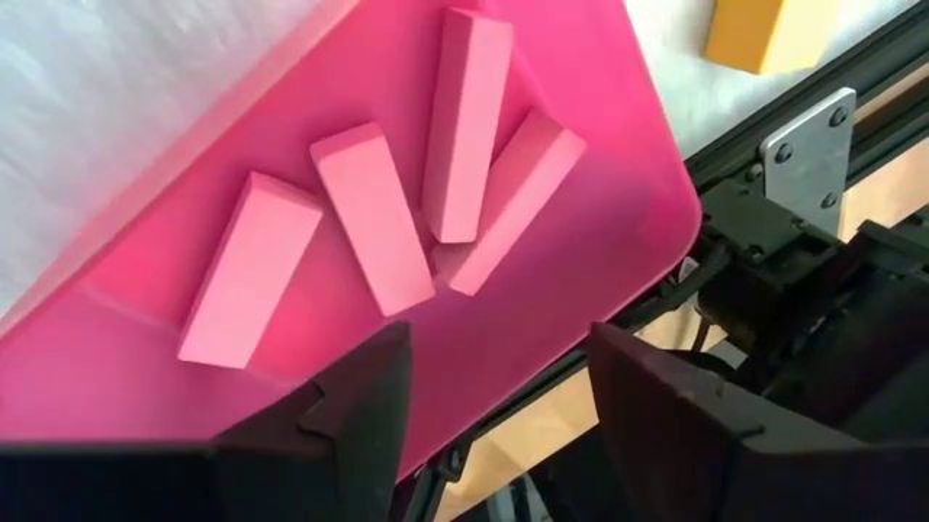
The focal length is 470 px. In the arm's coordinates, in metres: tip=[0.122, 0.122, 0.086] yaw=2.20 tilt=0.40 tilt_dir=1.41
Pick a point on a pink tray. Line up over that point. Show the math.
Pink tray: pixel (582, 276)
Going straight down, the gripper lands at: (432, 188)
Offset right in the picture ≈ 0.052 m
Offset up in the picture ≈ -0.033 m
Picture right, in the arm's axes = (cos(yaw), sin(yaw)) = (cos(2.20), sin(2.20)) = (-0.589, 0.808)
Picture up, in the arm's axes = (-sin(yaw), cos(yaw)) = (-0.808, -0.589)
Move = offset right × picture right + offset up × picture up = 0.052 × (-0.589, 0.808) + (-0.033) × (-0.808, -0.589) = (-0.004, 0.061) m
Target = tip + move = (0.122, 0.122) + (-0.004, 0.061) = (0.118, 0.183) m
Length of the move = √((-0.004)² + 0.061²) = 0.061 m
Lined up before the move (within 0.02 m)? 0.061 ≥ 0.02, so no
